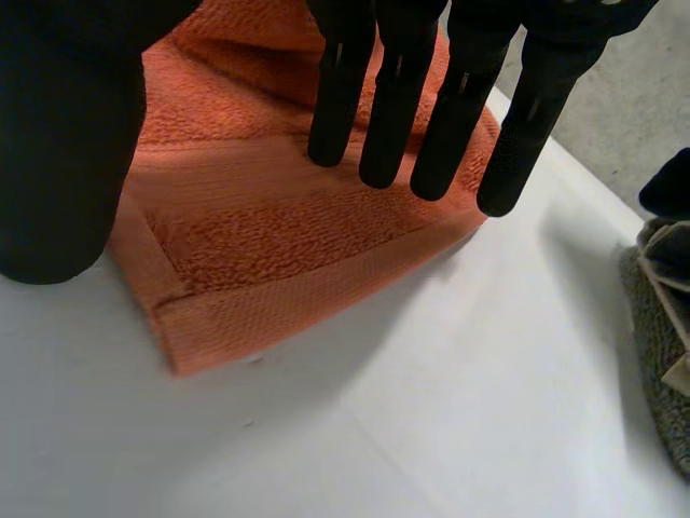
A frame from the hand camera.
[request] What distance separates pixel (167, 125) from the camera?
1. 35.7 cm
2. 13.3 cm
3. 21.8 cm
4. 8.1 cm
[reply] 2. 13.3 cm
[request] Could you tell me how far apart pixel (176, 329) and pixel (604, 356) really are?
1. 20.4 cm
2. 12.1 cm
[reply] 1. 20.4 cm
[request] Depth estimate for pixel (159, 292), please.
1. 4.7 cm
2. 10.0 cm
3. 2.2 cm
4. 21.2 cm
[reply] 2. 10.0 cm
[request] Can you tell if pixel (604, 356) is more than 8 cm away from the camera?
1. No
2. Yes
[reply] 2. Yes
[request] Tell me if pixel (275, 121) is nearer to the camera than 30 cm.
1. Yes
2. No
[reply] 1. Yes
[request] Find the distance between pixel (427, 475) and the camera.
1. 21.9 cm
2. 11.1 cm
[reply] 2. 11.1 cm
